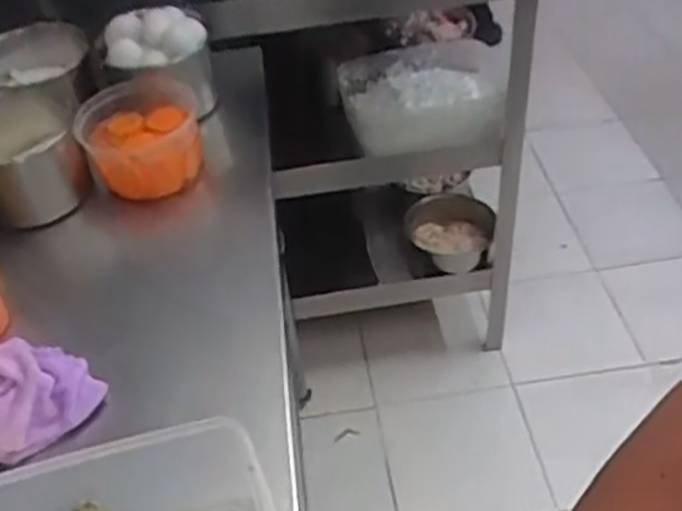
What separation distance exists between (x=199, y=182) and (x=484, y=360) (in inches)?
36.44

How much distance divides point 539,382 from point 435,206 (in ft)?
1.387

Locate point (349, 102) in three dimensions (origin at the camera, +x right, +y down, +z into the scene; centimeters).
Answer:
(1.5, -26.3, 134.7)

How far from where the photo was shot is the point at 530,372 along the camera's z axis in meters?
1.639

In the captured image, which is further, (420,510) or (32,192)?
(420,510)

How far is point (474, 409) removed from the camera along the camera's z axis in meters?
1.619

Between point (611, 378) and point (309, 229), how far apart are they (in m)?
0.737

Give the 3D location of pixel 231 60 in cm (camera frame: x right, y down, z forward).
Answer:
(-14.0, -24.9, 100.3)

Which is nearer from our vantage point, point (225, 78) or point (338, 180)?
point (225, 78)

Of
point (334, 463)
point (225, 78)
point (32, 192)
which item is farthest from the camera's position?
point (334, 463)

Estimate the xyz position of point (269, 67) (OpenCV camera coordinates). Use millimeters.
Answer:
(-108, -285, 1186)

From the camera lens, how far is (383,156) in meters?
1.348

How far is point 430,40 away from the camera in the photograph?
1.400 metres

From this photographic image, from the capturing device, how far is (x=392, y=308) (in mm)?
1617

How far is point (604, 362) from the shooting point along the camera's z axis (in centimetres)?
165.6

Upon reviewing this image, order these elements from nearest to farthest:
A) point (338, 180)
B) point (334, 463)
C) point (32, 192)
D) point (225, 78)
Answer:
point (32, 192) → point (225, 78) → point (338, 180) → point (334, 463)

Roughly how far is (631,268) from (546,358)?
15.18 inches

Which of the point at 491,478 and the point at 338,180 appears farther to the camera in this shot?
the point at 491,478

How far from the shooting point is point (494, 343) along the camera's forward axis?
5.577 feet

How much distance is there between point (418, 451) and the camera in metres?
1.594

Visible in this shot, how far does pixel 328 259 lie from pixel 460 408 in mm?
429

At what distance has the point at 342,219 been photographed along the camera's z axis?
1441mm

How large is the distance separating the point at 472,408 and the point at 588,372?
0.256 metres
